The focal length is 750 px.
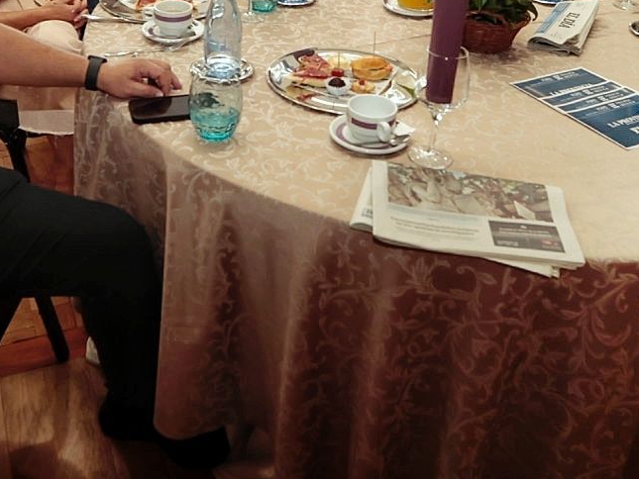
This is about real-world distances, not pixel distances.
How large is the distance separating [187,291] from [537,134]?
676 mm

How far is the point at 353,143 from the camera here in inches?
48.9

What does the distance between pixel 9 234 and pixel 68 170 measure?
1344 mm

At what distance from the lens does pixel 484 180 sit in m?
1.18

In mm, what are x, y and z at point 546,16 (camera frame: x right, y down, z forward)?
(575, -574, 1890)

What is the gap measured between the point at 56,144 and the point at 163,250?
1.70 meters

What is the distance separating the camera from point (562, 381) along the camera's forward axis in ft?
3.84

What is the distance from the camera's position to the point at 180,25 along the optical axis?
160cm

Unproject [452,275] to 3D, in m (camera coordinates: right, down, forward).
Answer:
(0.18, 0.05, 1.08)

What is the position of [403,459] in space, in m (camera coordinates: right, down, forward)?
(0.14, 0.37, 1.34)

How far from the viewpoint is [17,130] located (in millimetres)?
1733

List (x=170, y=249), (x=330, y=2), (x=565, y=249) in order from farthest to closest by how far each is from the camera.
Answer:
(x=330, y=2)
(x=170, y=249)
(x=565, y=249)

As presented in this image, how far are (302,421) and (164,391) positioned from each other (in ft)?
0.86

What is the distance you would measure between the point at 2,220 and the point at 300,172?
633 mm

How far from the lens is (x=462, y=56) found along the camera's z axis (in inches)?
52.1

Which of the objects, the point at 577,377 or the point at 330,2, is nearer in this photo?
the point at 577,377

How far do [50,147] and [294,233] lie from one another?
207 cm

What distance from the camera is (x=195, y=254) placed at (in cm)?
122

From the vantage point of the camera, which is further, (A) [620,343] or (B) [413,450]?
(B) [413,450]

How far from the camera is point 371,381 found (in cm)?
120

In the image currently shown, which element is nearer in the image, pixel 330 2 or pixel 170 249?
pixel 170 249

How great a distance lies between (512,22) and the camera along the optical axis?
5.12 ft

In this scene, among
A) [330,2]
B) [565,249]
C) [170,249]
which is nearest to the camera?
[565,249]
